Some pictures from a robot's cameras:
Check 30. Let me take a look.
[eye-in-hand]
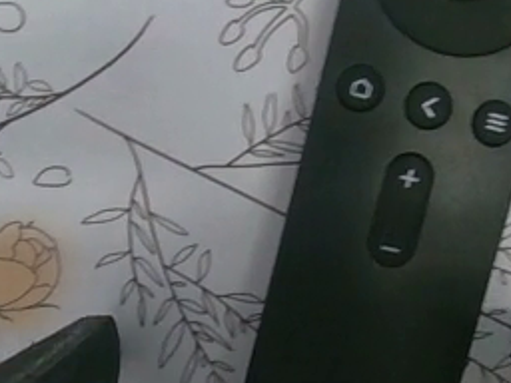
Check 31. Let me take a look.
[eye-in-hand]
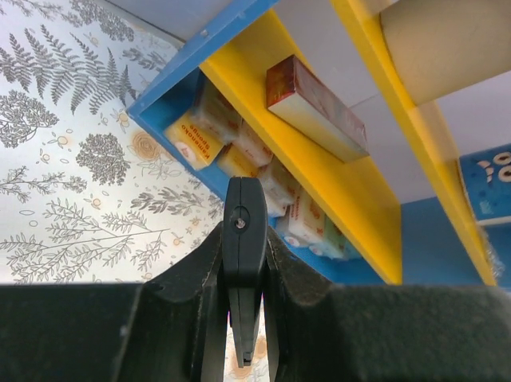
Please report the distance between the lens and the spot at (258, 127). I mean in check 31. 34.6 centimeters
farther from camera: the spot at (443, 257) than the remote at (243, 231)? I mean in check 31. yes
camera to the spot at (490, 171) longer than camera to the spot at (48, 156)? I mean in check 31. yes
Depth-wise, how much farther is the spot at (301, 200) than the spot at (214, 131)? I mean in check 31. 9.7 centimeters
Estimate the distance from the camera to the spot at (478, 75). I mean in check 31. 28.5 centimeters
